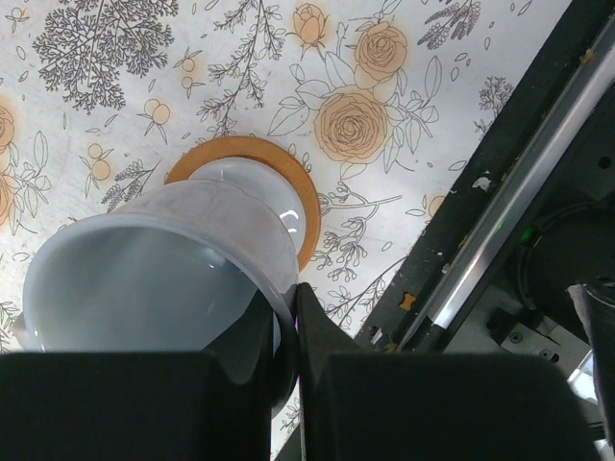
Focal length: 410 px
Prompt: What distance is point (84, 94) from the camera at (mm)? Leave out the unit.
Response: 223

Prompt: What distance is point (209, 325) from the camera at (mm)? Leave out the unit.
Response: 161

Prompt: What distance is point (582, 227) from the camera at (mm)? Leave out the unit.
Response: 199

